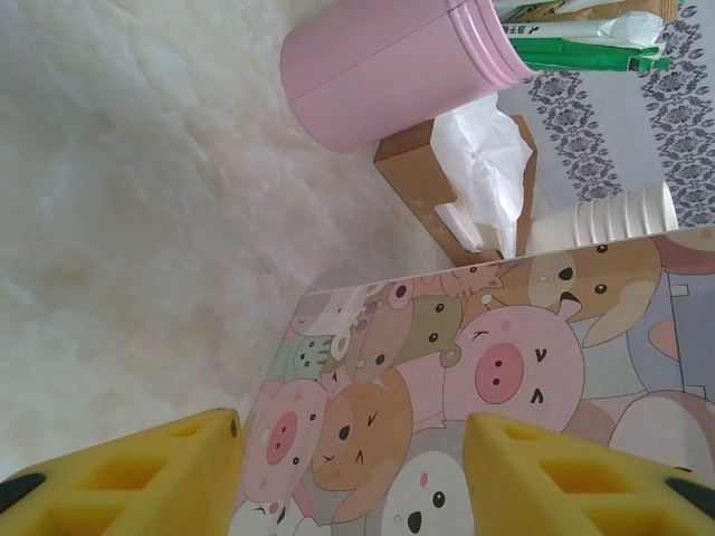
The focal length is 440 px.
Comparing how far the spot at x=454, y=379 and the spot at x=220, y=260 are from the camera, the farther is the spot at x=220, y=260.
The extra depth of the spot at x=492, y=56 over the spot at x=697, y=287 is 98 millimetres.
The spot at x=492, y=206 and the spot at x=585, y=226 are 120 millimetres apart.
Measured in 3D, the distance from the spot at x=492, y=56 to the spot at x=454, y=379 is 182 millimetres.
Straight-line distance, the spot at x=342, y=400 to the spot at x=220, y=260: 112 millimetres.
